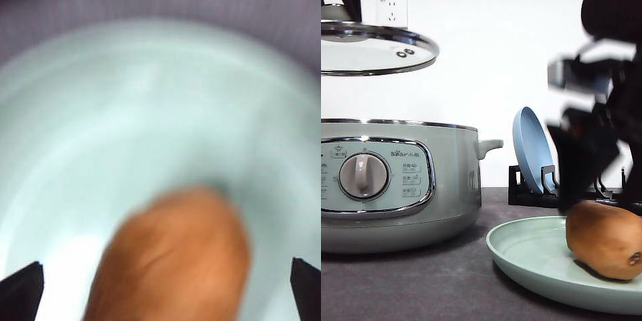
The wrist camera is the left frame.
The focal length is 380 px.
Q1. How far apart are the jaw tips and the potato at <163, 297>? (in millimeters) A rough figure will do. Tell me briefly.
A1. Approximately 20 mm.

